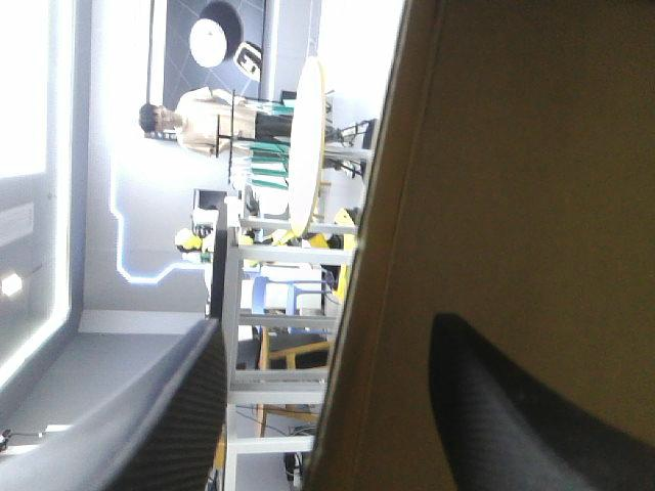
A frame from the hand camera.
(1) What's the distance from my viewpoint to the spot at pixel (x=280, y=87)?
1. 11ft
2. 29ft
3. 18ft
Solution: 3
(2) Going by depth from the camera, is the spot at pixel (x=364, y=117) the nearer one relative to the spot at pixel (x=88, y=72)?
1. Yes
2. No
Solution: 1
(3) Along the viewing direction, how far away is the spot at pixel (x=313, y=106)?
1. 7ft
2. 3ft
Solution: 1
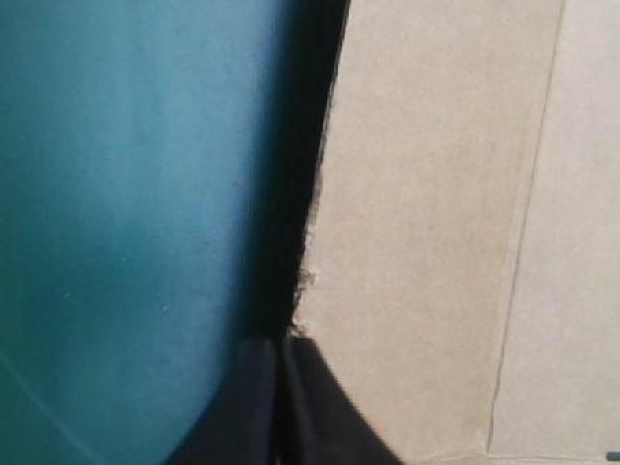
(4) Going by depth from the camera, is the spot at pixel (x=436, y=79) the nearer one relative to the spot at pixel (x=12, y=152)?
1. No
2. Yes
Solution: 1
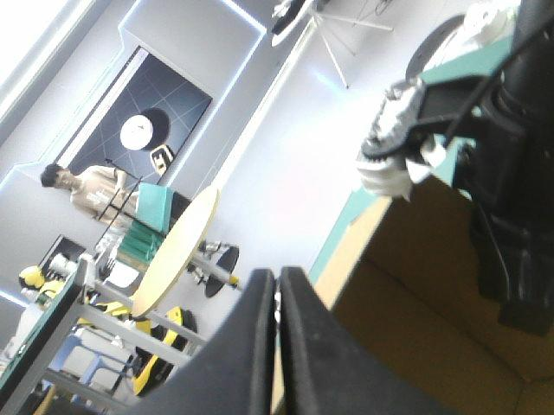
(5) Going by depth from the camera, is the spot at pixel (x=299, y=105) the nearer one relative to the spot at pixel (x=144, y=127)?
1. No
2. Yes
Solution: 2
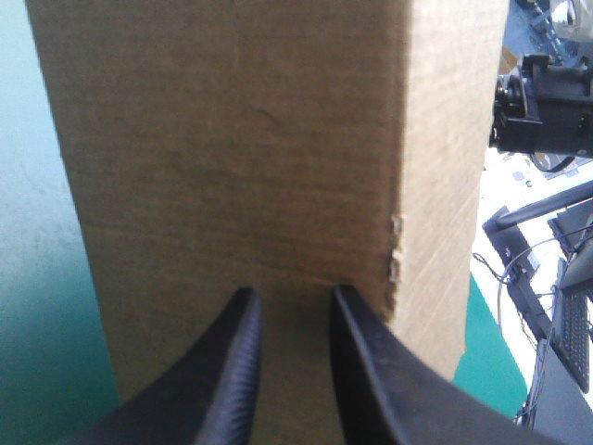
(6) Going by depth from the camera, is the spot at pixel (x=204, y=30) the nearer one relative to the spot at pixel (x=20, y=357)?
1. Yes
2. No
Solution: 1
